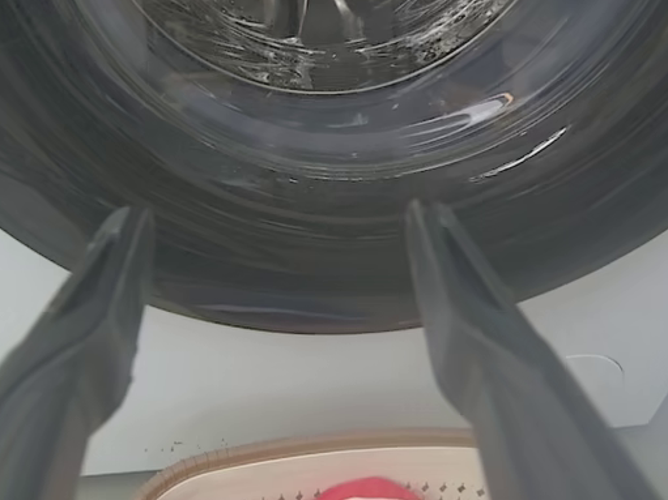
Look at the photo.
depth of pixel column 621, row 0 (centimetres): 34
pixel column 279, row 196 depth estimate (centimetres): 35
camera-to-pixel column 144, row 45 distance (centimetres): 32
